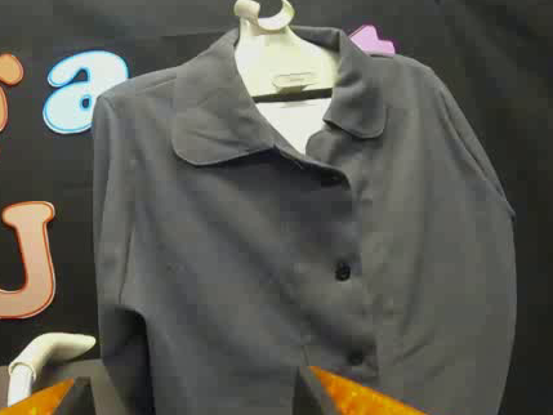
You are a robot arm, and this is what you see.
What's the z-distance of point x=438, y=173 from the camera? Roughly is fine. -> 447mm.
What's the z-distance of the garment steamer seen at x=41, y=358 from the camera? Roughly is fine. -> 449mm.
What's the z-distance of the dark grey buttoned shirt seen at x=299, y=268 from the camera? Roughly is fine. -> 384mm.
What's the z-distance of point x=531, y=196 from the camera? Roughly is fine. -> 1154mm.
What's the z-distance of point x=219, y=195 from the camera? Roughly is fine. -> 375mm.
What's the z-distance of point x=191, y=13 from the camera? Roughly is fine. -> 1044mm.
